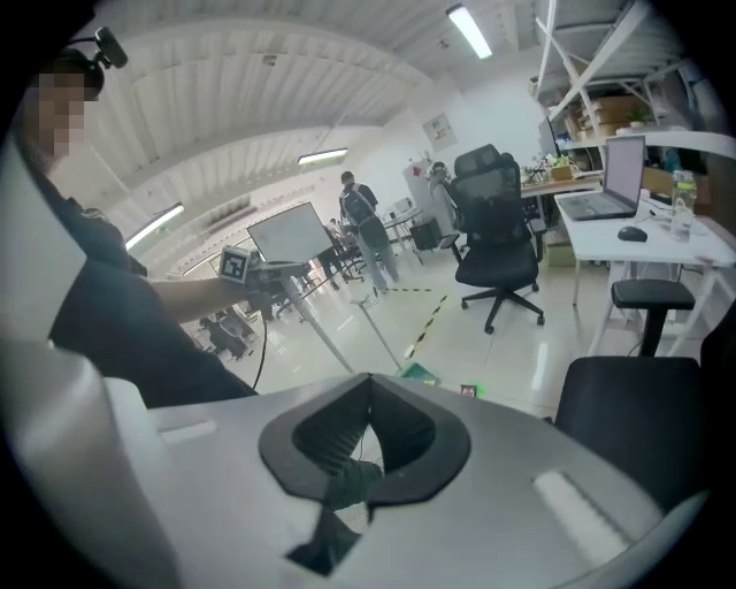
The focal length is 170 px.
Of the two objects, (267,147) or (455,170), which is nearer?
(455,170)

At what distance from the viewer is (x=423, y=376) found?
1.010 m

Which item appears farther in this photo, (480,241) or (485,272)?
(480,241)

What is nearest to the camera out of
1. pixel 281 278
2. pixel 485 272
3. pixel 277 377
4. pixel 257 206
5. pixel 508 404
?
pixel 281 278

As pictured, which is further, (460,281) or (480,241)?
(480,241)

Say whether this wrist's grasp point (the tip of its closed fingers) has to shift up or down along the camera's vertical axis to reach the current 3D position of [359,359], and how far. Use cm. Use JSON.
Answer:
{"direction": "down", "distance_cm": 56.9}

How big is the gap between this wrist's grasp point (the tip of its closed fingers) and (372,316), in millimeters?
1953

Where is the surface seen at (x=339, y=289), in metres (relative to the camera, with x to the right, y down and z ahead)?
(-0.632, -0.034, 3.518)

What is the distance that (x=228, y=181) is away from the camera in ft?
8.062

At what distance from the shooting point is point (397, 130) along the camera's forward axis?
272.6 cm

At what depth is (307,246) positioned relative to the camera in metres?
2.730

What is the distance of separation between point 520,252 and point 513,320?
1.573 ft

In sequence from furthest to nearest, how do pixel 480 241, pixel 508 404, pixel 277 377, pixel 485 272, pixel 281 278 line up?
pixel 277 377 → pixel 480 241 → pixel 485 272 → pixel 508 404 → pixel 281 278

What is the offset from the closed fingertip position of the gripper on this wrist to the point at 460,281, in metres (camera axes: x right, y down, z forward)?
(0.586, -0.116, 0.941)

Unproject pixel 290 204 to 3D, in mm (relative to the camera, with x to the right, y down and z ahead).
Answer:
(-2480, -2682, 4769)

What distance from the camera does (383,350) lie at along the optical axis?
1.477m

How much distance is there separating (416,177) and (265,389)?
13.122ft

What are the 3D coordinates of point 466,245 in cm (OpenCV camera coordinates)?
(138.5, -65.8, 229.6)

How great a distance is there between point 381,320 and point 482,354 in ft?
3.612

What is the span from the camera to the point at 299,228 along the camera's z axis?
2631mm

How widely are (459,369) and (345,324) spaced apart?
1.493 metres

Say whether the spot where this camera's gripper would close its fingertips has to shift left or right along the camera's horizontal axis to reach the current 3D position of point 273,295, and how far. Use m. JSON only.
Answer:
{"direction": "left", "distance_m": 0.232}

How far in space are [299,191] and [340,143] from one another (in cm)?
187.1

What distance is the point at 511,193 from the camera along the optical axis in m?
0.888

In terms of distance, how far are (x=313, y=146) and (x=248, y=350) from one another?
14.719 feet

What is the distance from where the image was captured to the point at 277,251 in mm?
2393

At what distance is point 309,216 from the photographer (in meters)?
2.752
